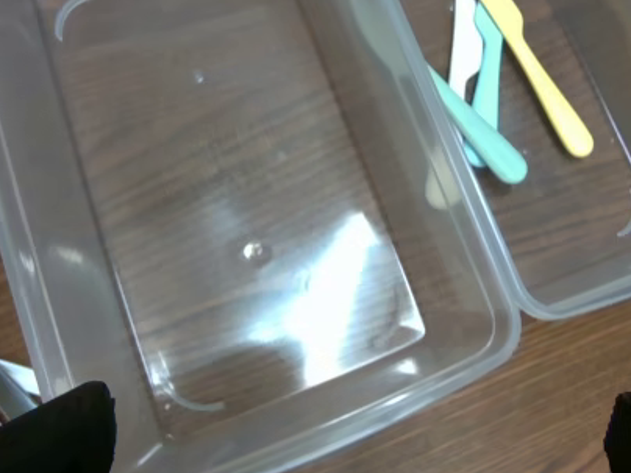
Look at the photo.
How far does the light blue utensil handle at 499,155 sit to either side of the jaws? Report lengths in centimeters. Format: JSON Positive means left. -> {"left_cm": -9}
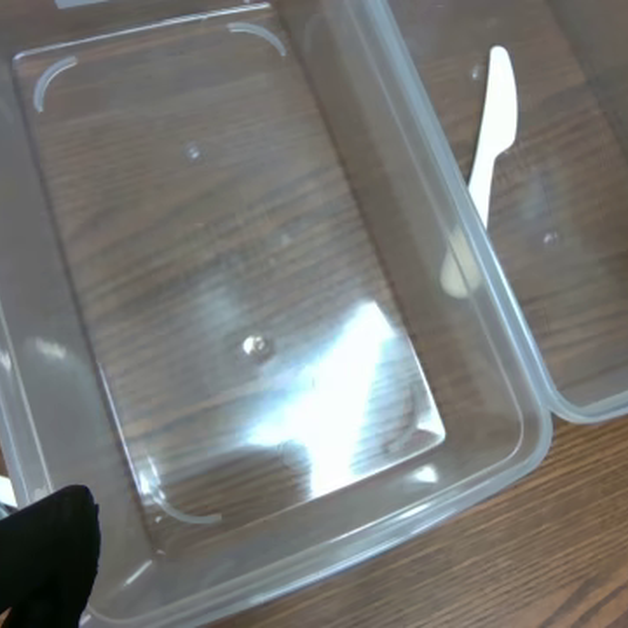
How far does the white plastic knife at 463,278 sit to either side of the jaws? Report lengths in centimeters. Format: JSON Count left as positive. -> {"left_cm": -4}
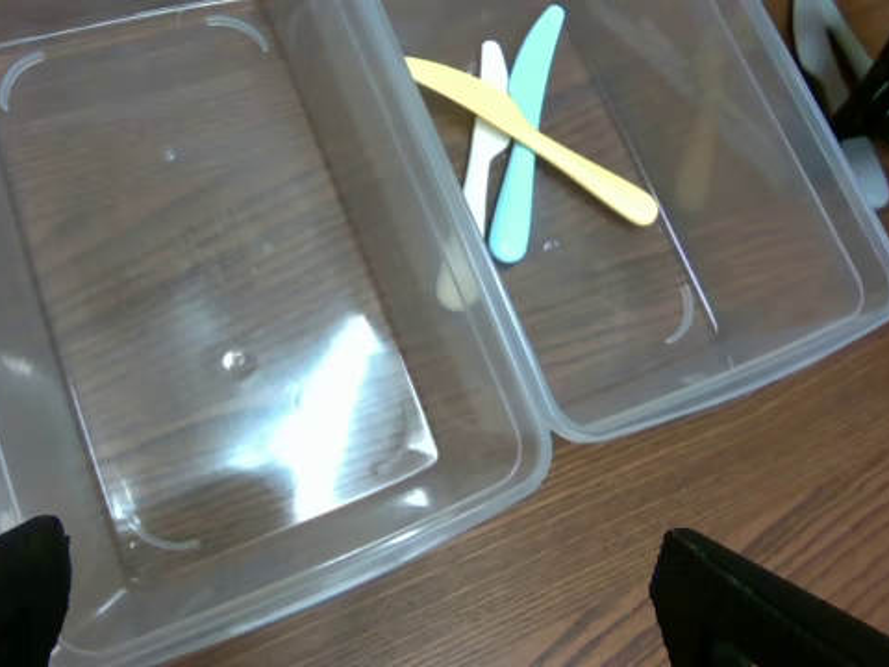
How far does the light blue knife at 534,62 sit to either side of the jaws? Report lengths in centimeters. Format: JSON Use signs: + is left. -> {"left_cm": -10}
